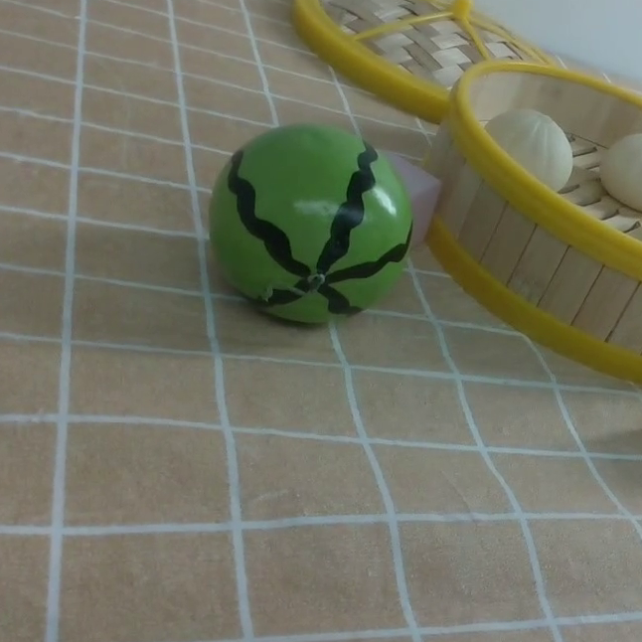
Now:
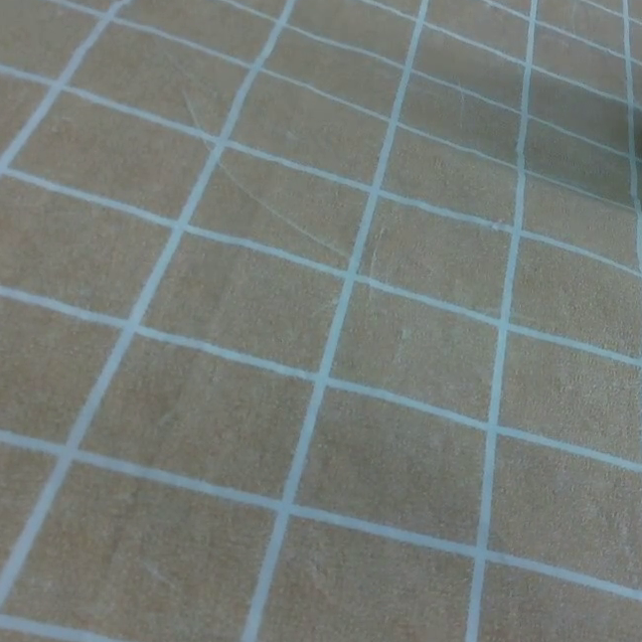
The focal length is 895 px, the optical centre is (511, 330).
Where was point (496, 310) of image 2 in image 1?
[45, 516]
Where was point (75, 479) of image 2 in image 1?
out of view
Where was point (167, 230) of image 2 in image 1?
out of view
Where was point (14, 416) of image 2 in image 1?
out of view
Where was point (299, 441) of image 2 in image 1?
out of view
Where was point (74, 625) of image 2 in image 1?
out of view
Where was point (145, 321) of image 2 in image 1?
out of view
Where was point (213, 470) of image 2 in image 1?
out of view
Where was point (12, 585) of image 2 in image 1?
out of view
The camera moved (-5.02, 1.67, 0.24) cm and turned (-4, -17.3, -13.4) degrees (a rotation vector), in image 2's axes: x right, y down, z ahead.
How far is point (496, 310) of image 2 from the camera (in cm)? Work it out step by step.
In image 1: (45, 516)
Lens distortion: small
Corrected for the turn = (45, 516) rotated by (4, 17.3, 13.4) degrees = (331, 365)
Disparity in x = 331 - 496 = -165 px
Pixels from centre = 331 - 511 = -180 px
Depth = (focal length · move right - pixels from centre · move ahead) / disparity = (895 · (-5.02) - (-180) · 0.24) / (-165) = (-4492.9 - (-43.2)) / (-165) = -4449.7 / (-165) = 27.0 cm
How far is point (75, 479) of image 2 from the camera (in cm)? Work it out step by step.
In image 1: out of view, so can't triangulate
Depth ≈ 19.2 cm
